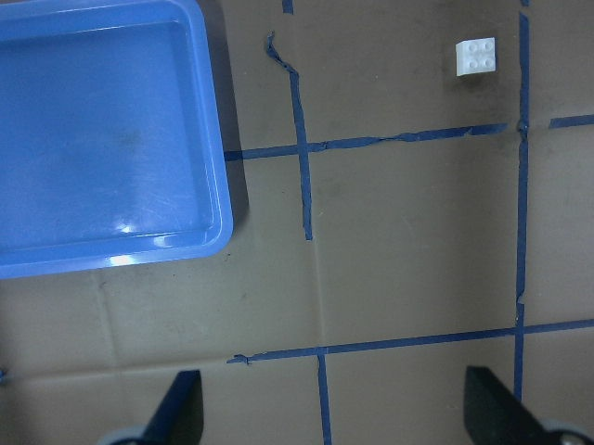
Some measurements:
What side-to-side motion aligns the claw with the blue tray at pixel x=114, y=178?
left 212 mm
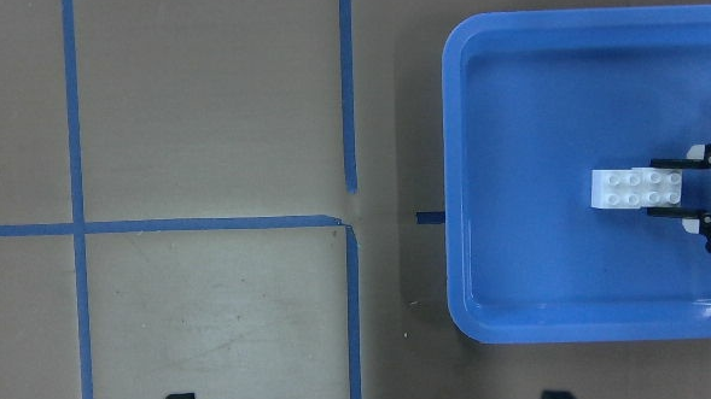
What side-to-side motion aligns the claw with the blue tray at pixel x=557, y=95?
right 178 mm
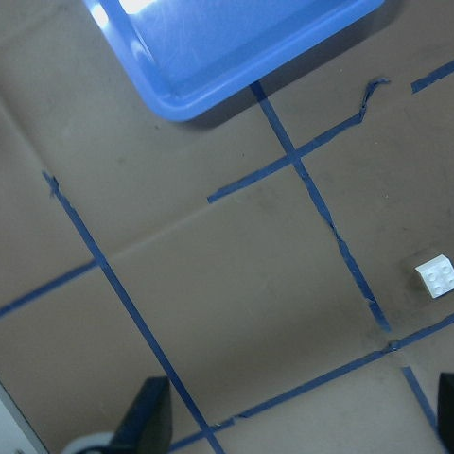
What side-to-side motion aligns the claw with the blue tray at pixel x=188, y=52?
left 94 mm
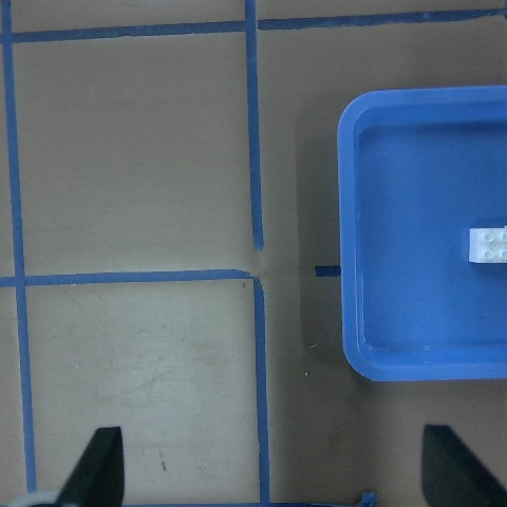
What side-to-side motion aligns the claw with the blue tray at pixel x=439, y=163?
right 180 mm
